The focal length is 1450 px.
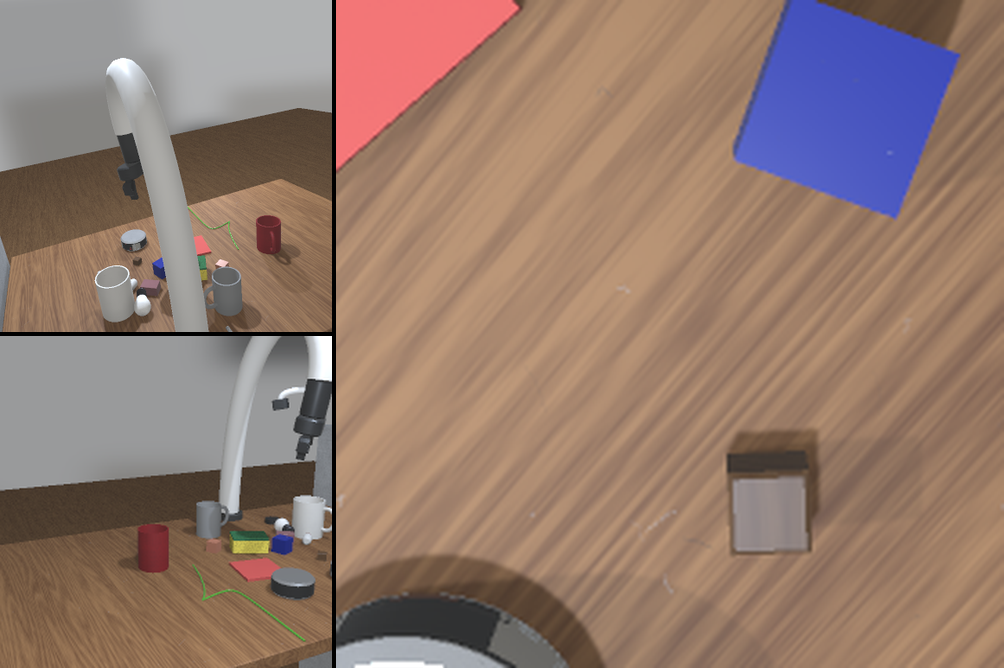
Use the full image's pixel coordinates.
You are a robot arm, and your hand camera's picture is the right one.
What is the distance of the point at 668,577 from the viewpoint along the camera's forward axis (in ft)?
1.209

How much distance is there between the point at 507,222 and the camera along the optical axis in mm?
351

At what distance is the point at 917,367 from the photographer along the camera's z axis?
355 millimetres

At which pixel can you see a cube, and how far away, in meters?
(844, 105), 0.305 meters

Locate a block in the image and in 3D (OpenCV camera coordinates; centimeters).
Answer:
(769, 502), at (2.4, 4.0, 34.4)

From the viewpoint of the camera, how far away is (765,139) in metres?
0.307
